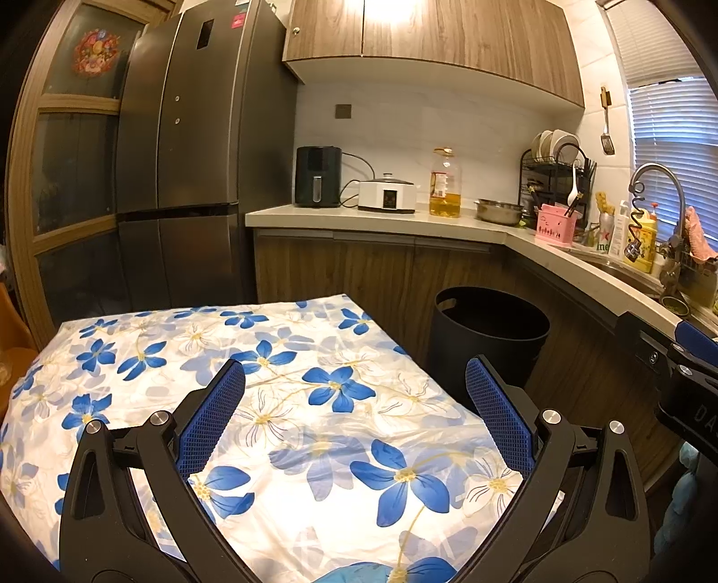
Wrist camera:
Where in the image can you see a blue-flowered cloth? x=278, y=404
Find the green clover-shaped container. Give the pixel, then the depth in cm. No green clover-shaped container in this image.
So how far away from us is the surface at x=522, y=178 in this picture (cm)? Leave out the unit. 128.6
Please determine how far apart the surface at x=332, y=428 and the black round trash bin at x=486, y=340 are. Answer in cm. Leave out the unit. 24.0
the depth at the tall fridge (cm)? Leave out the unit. 80.3
